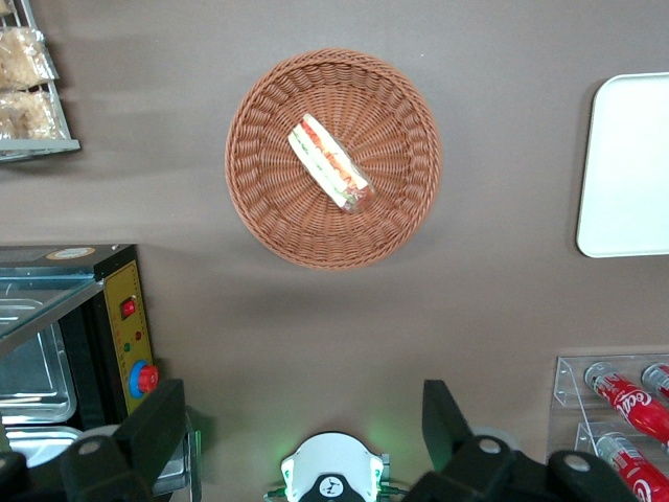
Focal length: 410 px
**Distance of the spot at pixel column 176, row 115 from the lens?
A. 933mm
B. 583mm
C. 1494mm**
B.

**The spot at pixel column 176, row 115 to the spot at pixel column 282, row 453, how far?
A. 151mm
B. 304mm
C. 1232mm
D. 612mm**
D.

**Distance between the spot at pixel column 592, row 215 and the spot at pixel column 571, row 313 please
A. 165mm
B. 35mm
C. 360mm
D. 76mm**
A.

